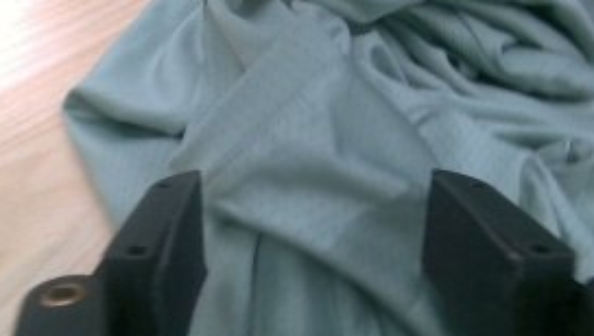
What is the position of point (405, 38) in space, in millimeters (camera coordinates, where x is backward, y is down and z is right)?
(-198, -53, 44)

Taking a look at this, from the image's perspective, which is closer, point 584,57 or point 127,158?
point 127,158

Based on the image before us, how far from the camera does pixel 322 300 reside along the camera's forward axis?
10.8cm

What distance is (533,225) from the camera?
78 mm

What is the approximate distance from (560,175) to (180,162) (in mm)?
119

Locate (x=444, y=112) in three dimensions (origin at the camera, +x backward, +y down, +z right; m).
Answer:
(-0.165, -0.019, 0.050)

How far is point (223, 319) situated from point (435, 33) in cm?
14.8

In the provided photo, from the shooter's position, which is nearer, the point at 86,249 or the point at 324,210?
the point at 324,210

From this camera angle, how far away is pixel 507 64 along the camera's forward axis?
0.194 metres

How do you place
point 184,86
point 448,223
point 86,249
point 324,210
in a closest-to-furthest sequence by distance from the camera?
point 448,223
point 324,210
point 86,249
point 184,86

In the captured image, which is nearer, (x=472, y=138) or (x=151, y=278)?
(x=151, y=278)

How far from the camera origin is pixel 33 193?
147 millimetres

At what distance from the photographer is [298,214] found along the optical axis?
110mm

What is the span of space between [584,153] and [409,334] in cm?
10.1

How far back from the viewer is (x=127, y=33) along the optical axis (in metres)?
0.188

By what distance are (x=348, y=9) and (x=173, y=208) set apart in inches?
4.89

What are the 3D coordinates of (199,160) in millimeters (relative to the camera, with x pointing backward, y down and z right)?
(-122, -2, -25)

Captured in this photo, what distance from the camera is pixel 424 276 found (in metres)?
0.105

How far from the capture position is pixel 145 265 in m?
0.068

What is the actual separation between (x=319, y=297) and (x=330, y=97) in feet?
0.161

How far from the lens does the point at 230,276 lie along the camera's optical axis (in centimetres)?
10.9

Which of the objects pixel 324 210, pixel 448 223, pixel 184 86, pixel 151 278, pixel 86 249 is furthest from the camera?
pixel 184 86
